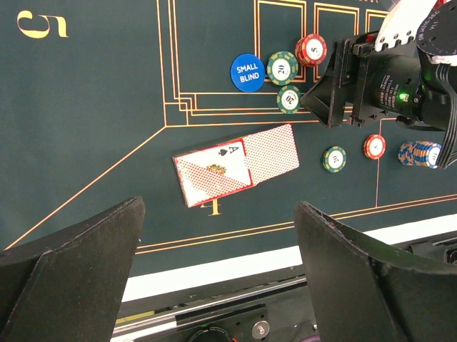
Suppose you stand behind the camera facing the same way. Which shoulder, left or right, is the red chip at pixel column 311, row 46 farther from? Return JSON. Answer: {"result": "left"}
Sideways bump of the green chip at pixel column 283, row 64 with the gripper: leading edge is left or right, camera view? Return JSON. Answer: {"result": "right"}
